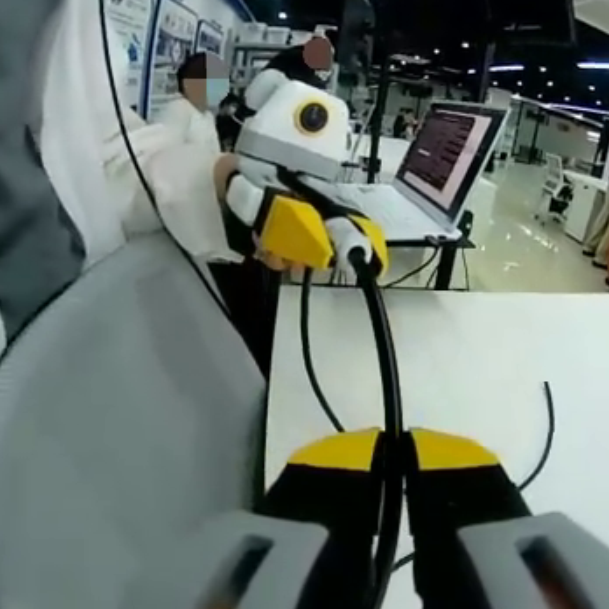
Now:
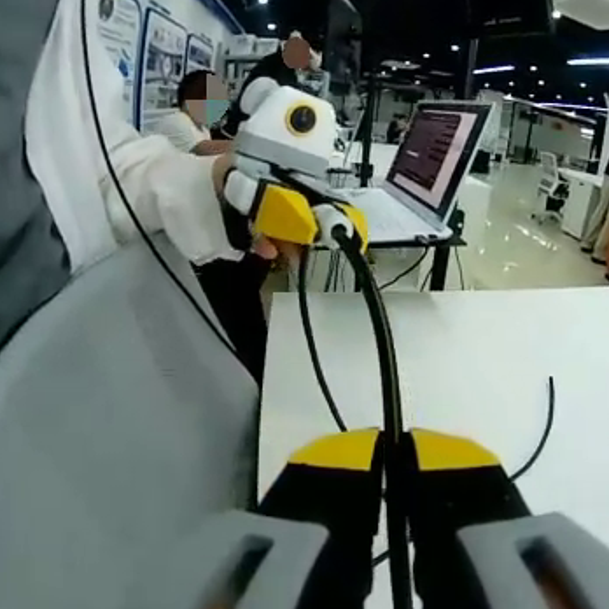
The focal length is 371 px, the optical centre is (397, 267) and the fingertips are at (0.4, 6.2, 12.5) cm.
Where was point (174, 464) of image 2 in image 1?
[182, 459]
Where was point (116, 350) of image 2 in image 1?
[126, 345]
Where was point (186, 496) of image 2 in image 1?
[193, 490]
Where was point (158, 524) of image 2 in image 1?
[167, 519]
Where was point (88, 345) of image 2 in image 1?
[99, 340]
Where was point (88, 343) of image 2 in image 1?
[99, 338]
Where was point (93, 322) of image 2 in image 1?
[104, 317]
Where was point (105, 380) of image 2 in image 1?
[116, 376]
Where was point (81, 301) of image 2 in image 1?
[92, 296]
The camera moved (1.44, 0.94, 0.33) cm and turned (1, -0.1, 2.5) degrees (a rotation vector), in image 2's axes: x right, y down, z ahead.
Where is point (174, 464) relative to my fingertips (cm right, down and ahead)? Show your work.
Match in image 1: (182, 459)
Lens distortion: too large to triangulate
Depth by eye ≈ 24.7 cm
Right of the camera ≈ -19.6 cm
Down from the camera ≈ 17.3 cm
Offset = (right, down, depth) - fingertips = (-19.6, 17.3, 24.7) - (0.4, 6.2, 12.5) = (-20.0, 11.1, 12.2) cm
Between the fingers? no
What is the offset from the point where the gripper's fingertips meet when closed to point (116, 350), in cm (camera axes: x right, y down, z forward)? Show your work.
Match in image 1: (126, 345)
Lens distortion: too large to triangulate
Depth by eye ≈ 23.0 cm
Right of the camera ≈ -22.7 cm
Down from the camera ≈ 6.8 cm
Offset = (right, down, depth) - fingertips = (-22.7, 6.8, 23.0) - (0.4, 6.2, 12.5) = (-23.1, 0.6, 10.5) cm
Between the fingers? no
